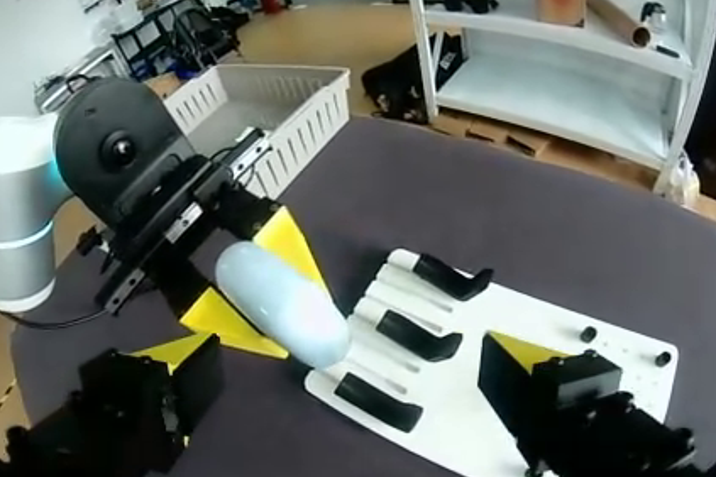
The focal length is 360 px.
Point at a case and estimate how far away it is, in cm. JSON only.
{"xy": [281, 303], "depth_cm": 11.1}
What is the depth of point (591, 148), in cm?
138.0
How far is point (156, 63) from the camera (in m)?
3.148
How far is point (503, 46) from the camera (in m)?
1.667
